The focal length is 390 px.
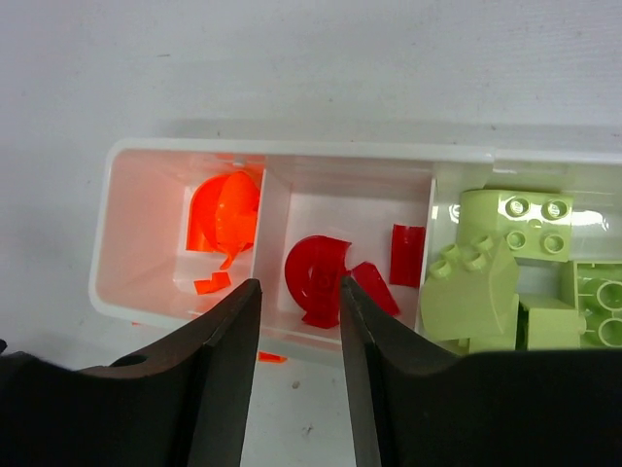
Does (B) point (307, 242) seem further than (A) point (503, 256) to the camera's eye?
Yes

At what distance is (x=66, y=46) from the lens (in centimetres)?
31.8

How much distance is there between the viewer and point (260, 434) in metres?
0.239

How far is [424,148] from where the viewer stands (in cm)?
15.9

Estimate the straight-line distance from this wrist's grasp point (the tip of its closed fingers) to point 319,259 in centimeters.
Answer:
5.8

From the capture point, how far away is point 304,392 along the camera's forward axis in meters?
0.232

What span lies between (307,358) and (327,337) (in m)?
0.023

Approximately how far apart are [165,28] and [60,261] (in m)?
0.198

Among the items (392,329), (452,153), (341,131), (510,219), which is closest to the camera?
(392,329)

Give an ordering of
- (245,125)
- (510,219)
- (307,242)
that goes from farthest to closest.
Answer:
(245,125), (307,242), (510,219)

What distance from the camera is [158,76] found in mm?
284

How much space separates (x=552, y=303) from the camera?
0.171 meters

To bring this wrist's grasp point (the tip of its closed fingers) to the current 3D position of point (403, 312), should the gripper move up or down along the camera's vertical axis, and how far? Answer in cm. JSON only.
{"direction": "down", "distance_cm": 2.2}

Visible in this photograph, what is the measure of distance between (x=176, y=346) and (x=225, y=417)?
22mm

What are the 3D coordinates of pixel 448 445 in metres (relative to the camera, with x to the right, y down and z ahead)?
(0.015, 0.023, 0.041)

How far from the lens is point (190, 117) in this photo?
10.71 inches

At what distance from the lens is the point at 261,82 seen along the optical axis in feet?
0.836

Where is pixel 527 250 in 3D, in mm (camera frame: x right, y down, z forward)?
(99, 7, 176)

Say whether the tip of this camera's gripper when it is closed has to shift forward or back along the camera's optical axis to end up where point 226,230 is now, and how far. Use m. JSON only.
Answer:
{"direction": "forward", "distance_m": 0.051}

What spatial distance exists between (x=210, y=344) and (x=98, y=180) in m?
0.266

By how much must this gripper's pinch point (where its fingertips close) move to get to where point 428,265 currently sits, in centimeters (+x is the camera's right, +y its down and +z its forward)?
(5.9, -0.6, 3.0)

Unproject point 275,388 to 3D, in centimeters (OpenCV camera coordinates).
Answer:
(-2.3, 9.4, 23.8)

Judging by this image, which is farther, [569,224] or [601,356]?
[569,224]

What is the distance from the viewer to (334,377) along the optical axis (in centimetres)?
22.6

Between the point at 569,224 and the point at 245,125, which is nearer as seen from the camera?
the point at 569,224

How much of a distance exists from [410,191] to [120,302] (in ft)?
0.558

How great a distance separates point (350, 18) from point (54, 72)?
0.255 m
